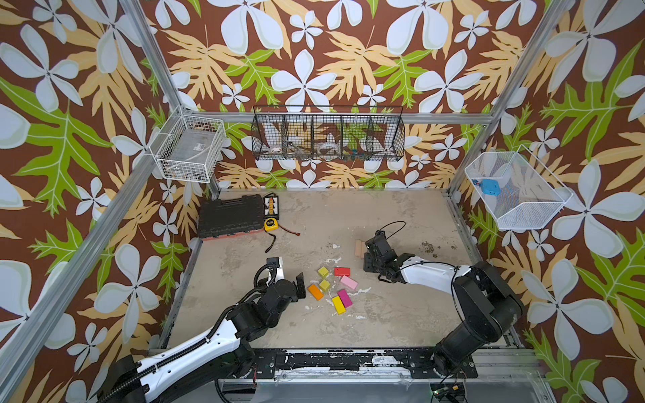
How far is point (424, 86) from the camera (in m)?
0.871
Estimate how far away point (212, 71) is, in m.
0.833
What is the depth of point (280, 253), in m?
1.007
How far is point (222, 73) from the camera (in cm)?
83.5
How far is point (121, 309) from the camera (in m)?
0.668
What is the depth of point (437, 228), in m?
1.089
